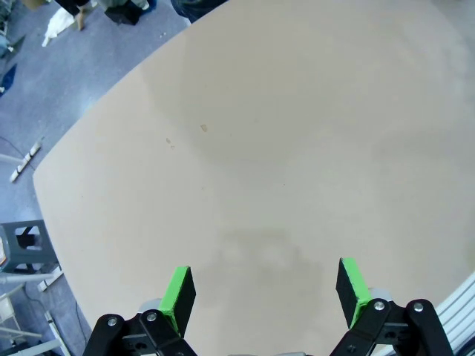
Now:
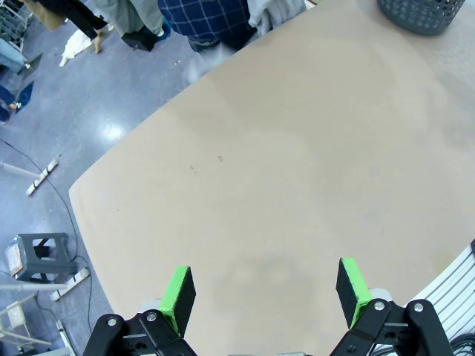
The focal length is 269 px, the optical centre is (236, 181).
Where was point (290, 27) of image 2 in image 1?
out of view
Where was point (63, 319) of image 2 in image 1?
[51, 310]
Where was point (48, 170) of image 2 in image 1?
[31, 155]
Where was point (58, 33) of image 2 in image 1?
[41, 14]
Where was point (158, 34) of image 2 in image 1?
[143, 7]
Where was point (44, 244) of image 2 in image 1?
[29, 232]
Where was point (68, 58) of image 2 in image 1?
[51, 37]
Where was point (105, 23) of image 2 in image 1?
[89, 0]
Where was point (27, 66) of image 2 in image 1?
[11, 49]
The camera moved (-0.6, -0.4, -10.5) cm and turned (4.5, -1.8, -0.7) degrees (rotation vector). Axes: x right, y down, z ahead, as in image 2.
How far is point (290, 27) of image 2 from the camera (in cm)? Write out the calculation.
Match in image 1: out of view, so can't triangulate
Estimated depth ≈ 51.4 cm
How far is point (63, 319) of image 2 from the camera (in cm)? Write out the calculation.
Match in image 1: (51, 310)
Lens distortion: too large to triangulate
Estimated depth ≈ 153.0 cm
